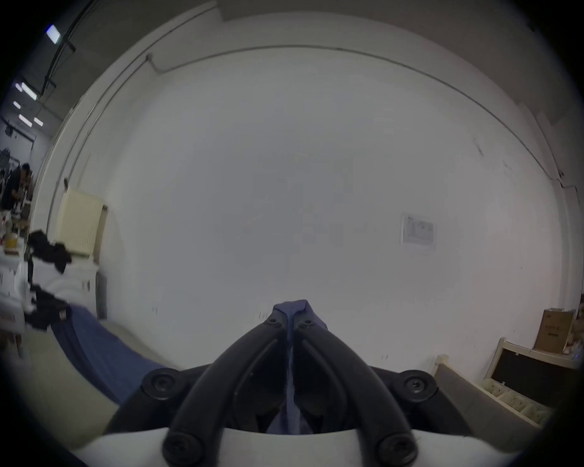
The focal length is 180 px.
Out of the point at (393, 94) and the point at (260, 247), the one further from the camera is the point at (393, 94).
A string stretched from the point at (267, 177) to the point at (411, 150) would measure 0.836 meters.
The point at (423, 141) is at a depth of 0.818 meters.
